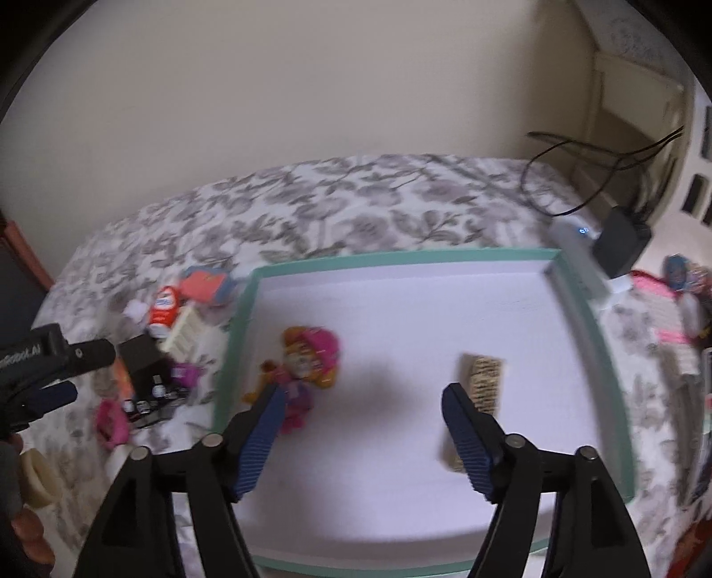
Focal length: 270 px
Question: The point at 515,395 or the point at 277,245, which one's closer?
Answer: point at 515,395

Question: Please report the distance between the lens and the point at 408,484. Measure in millimeters.
Answer: 149

Question: Can you tell me which is farther away, the point at 452,519 or the point at 361,81?
Answer: point at 361,81

